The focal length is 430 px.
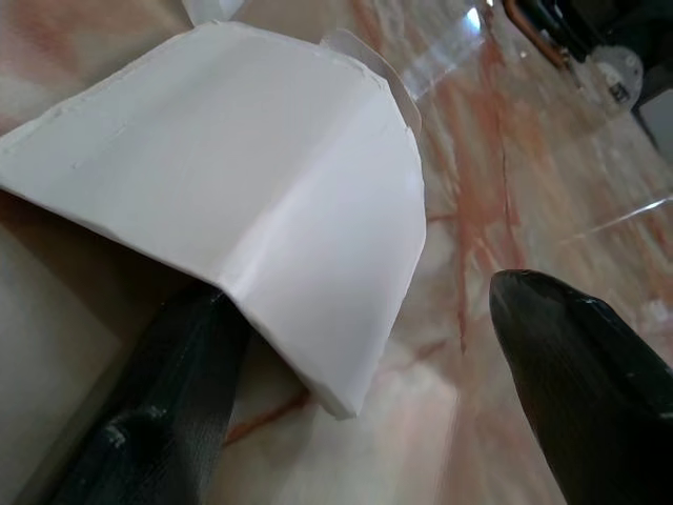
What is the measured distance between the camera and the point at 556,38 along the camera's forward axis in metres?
0.480

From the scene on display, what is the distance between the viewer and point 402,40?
0.800 feet

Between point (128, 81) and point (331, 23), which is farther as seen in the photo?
point (331, 23)

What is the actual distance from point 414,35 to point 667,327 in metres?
0.295

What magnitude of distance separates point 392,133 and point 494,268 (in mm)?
100

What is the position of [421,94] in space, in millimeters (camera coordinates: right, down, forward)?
(46, -84, 229)

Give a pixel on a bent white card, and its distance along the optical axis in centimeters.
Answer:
(264, 200), 9.0 centimeters

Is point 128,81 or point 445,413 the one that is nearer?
point 128,81

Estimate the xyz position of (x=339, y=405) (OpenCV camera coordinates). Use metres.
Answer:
(0.001, 0.036, 0.099)

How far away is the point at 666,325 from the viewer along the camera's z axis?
33.1 centimetres

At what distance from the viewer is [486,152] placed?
0.251 metres

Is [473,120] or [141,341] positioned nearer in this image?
[141,341]

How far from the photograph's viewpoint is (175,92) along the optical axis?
10.5cm

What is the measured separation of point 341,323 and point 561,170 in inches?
11.66

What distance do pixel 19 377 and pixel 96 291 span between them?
20 mm

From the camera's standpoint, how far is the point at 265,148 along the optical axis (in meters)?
0.098

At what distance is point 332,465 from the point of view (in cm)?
10.8

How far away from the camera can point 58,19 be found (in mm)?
113
